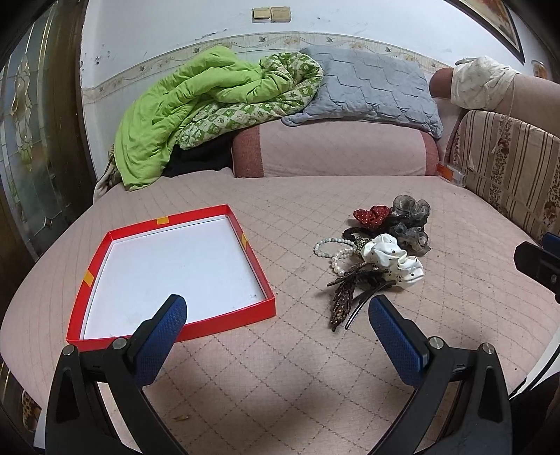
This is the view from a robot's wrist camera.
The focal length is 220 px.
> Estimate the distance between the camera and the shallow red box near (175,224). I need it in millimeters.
388
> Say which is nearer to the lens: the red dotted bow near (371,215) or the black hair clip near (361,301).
black hair clip
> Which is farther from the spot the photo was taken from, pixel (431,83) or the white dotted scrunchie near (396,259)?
pixel (431,83)
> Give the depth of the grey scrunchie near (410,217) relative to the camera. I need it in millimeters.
312
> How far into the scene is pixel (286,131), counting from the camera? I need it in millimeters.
646
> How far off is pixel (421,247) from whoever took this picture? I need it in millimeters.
296
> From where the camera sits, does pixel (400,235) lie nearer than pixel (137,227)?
yes
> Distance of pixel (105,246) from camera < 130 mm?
no
